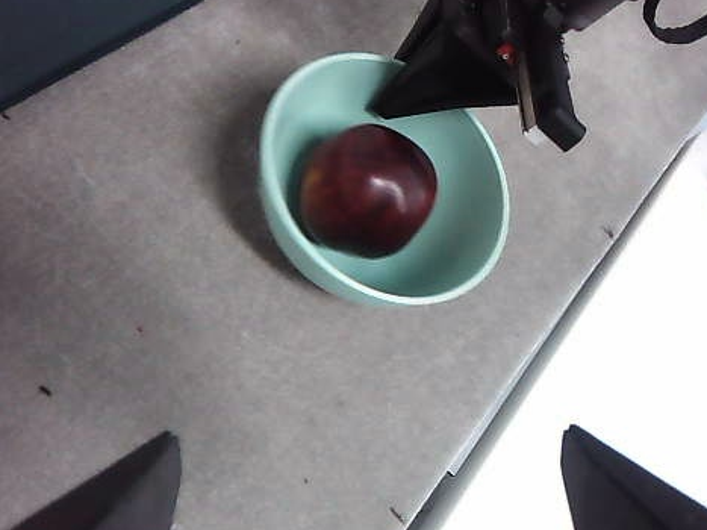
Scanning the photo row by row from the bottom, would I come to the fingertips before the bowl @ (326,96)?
Yes.
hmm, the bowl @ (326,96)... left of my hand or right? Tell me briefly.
Confirmed: left.
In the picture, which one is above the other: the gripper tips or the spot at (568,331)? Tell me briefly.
In the picture, the spot at (568,331) is above the gripper tips.
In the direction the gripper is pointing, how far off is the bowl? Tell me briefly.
Roughly 23.5 cm.
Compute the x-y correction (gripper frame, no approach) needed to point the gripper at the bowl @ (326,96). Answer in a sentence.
You'd move 2.4 cm left and 3.9 cm up.
